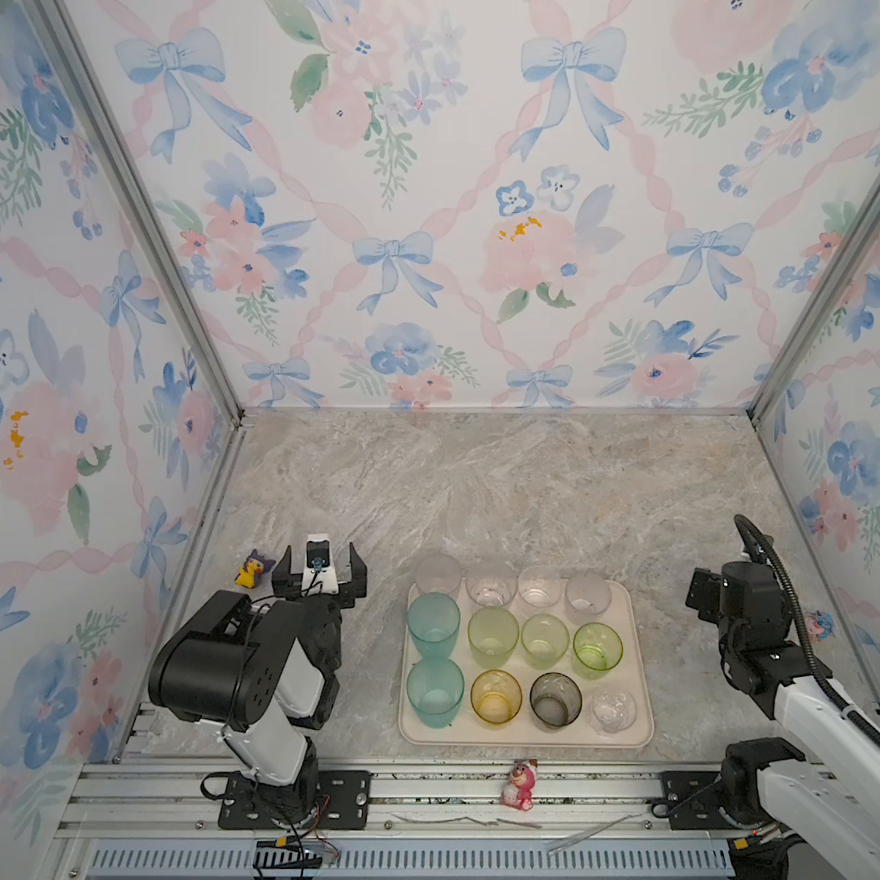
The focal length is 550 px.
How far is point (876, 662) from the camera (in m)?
0.92
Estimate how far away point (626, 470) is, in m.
1.15
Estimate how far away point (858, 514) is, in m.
0.97
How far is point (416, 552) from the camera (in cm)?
101.8
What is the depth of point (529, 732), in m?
0.81
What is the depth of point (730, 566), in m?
0.70
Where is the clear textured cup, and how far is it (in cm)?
(436, 576), 94.8 cm
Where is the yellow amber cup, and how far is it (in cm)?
(497, 696), 84.0 cm
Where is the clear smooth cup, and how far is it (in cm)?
(488, 587), 96.1 cm
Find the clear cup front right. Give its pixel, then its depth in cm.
(626, 551), 102.1 cm
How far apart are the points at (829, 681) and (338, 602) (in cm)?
62.0
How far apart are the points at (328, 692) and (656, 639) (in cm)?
53.8
